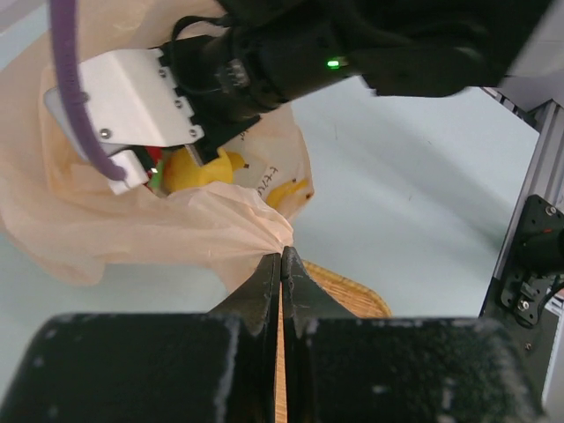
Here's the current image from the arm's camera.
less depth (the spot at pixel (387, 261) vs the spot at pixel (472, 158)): the spot at pixel (387, 261)
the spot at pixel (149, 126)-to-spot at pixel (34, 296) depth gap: 160 millimeters
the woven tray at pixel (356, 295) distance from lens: 409 millimeters
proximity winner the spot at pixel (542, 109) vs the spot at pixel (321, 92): the spot at pixel (321, 92)
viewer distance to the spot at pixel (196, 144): 228 millimeters
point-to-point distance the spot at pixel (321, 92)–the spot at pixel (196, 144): 317 millimeters
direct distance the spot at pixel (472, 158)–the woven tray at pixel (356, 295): 311 millimeters
